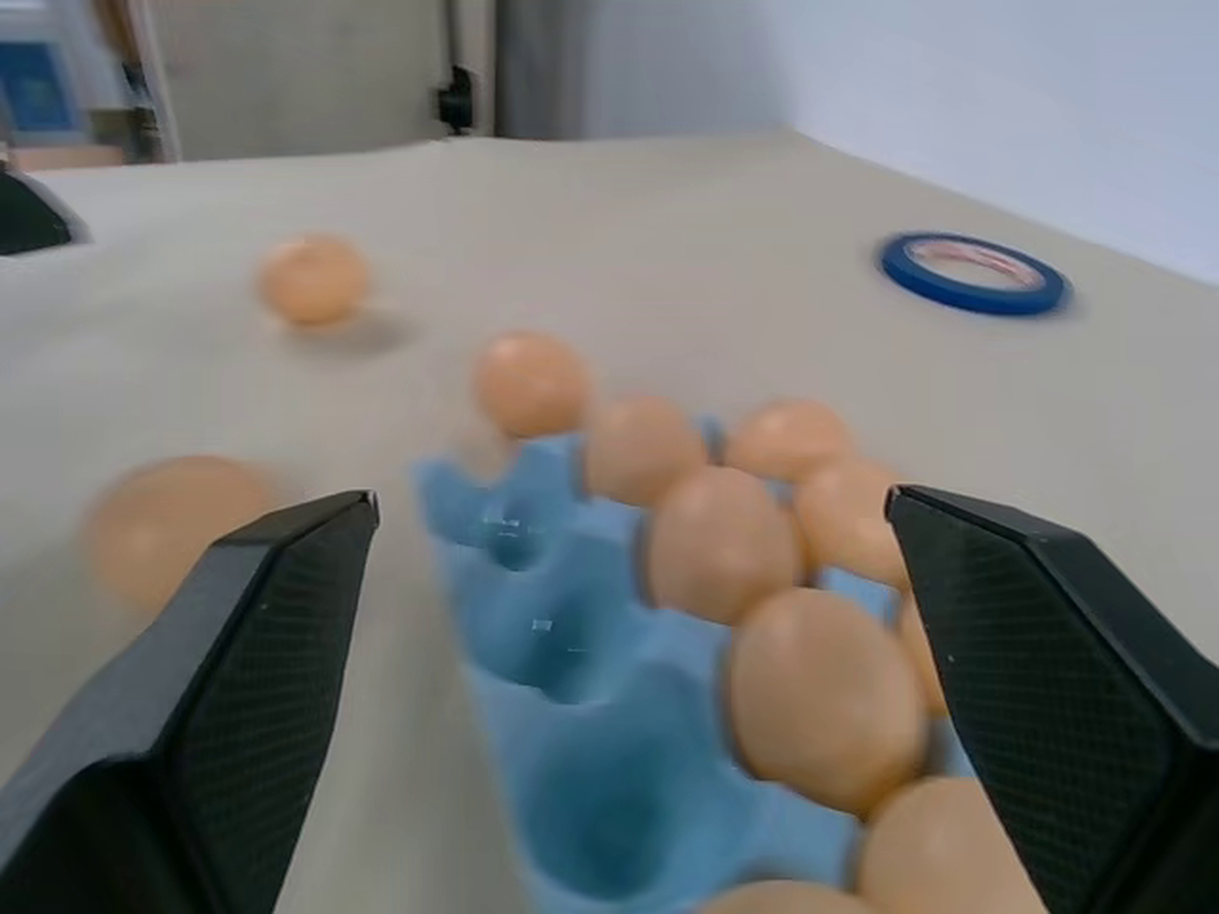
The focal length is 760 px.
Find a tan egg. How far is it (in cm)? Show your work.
Position in the image: (827, 713)
Edges: (728, 701), (922, 701)
Span in pixels = 922 - 728 = 194 px
Real span ≈ 3.9 cm
Depth = focal length · real span / span in pixels = 760 · 3.9 / 194 = 15.3 cm
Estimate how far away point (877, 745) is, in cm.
15.0
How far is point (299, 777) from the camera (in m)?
0.075
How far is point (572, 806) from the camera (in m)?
0.149
